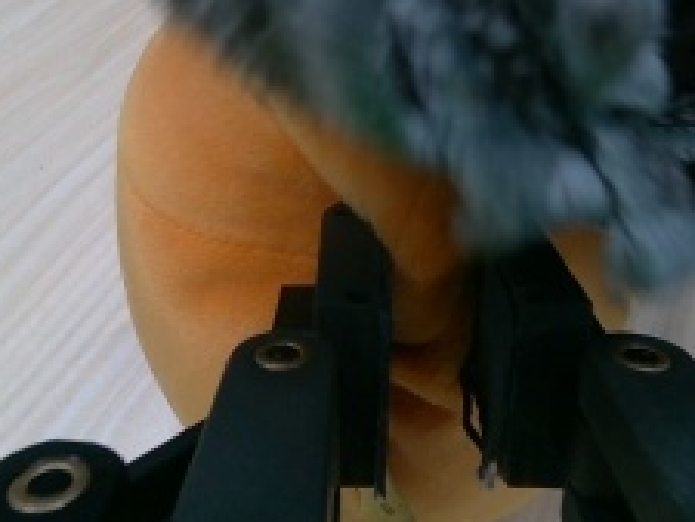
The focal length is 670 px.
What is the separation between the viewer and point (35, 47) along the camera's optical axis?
0.343 metres

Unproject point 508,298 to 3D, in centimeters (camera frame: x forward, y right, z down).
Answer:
(7.9, 1.9, 0.4)

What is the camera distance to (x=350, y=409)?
0.081 meters

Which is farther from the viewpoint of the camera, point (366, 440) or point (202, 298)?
point (202, 298)

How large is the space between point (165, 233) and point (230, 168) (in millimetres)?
16

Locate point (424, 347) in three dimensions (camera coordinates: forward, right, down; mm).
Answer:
(95, 11, 12)

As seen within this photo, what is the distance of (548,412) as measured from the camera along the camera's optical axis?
80 mm

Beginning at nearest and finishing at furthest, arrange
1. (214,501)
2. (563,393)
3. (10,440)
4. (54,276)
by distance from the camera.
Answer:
(214,501)
(563,393)
(10,440)
(54,276)

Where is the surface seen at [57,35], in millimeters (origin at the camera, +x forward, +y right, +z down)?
(348, -152, -119)

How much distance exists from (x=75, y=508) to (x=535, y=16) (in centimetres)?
6.6

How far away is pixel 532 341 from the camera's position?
0.248ft

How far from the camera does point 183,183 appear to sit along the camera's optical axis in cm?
9.9

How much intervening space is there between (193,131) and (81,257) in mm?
172

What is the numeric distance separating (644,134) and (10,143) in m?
0.286

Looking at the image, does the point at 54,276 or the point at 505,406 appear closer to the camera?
the point at 505,406

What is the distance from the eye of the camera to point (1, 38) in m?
0.352

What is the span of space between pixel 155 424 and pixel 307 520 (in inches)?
6.58

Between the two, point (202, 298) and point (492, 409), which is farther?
point (202, 298)

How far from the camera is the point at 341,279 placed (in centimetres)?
8.2

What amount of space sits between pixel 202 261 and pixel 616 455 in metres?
0.066

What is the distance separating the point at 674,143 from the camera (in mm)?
84

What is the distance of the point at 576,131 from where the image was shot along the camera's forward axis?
0.078 meters

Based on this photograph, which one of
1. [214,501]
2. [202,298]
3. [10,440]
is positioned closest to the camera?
[214,501]
